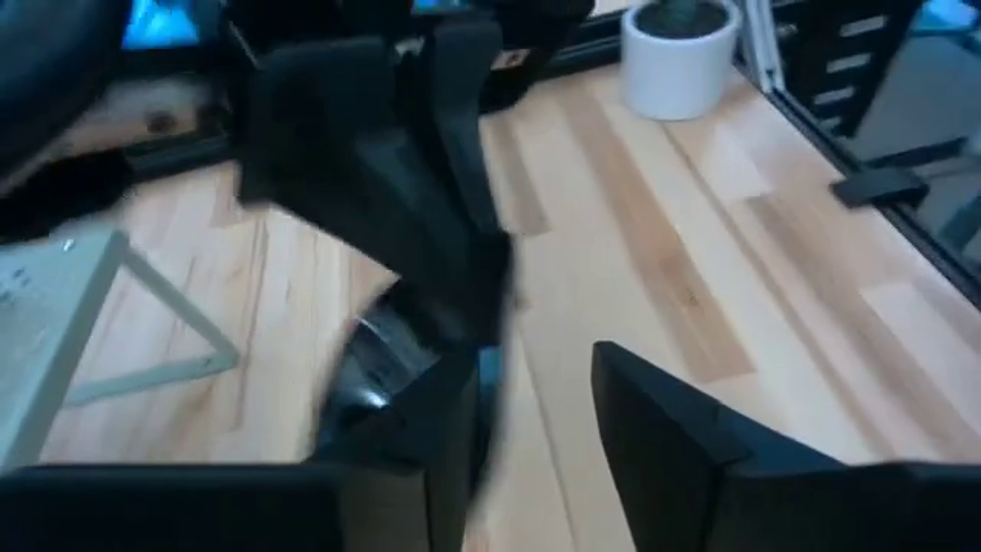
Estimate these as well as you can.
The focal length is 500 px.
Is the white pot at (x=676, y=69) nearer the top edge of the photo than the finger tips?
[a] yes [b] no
a
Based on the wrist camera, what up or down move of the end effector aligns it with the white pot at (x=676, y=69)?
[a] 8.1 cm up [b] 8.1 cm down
a
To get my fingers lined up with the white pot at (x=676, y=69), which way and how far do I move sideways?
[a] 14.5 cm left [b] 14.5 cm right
b
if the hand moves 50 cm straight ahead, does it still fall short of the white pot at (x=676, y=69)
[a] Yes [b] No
b
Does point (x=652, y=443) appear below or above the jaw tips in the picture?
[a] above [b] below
b
